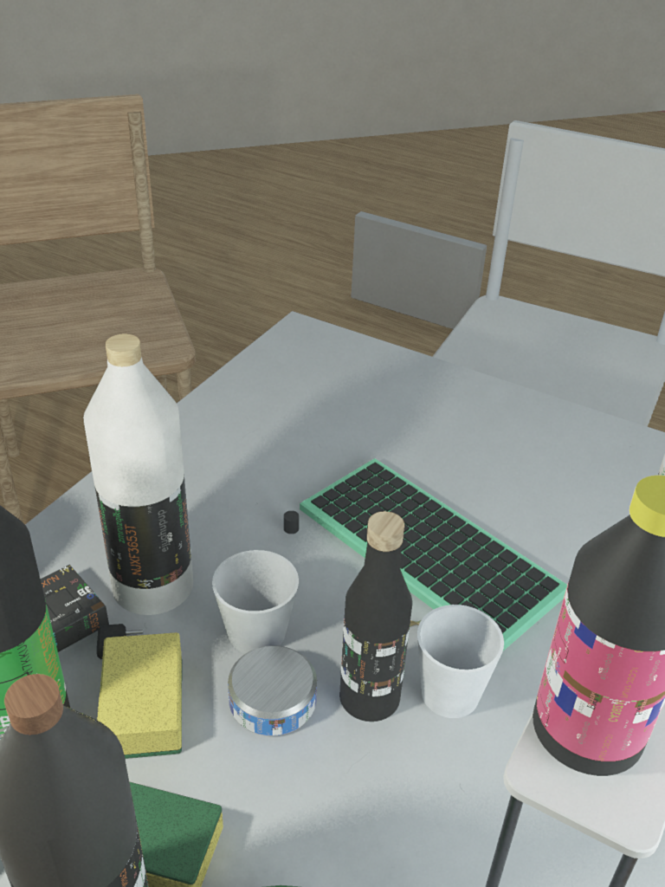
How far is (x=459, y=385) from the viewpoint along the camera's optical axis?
1336 millimetres

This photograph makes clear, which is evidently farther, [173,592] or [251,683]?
[173,592]

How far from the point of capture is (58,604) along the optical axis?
0.946m

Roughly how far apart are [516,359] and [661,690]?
1432mm

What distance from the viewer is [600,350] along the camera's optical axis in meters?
1.909

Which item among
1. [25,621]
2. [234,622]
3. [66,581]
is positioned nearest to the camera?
[25,621]

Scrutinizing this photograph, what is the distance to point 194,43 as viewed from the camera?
12.063 feet

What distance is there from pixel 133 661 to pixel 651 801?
518mm

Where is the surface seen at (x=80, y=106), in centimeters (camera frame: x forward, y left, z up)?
(186.0, 50.8, 68.0)

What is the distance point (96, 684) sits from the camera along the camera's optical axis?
90.5 centimetres

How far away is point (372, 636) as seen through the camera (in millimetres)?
805

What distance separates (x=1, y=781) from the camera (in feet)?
1.767

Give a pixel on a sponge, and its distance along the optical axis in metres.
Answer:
(143, 693), 0.850 metres

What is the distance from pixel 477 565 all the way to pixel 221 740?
1.131 ft

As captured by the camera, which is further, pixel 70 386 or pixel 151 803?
pixel 70 386

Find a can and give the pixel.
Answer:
(272, 690)

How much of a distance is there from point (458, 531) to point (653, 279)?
2.388 metres

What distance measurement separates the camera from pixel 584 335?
195.4cm

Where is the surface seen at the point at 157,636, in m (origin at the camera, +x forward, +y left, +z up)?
(0.903, 0.172, -0.189)
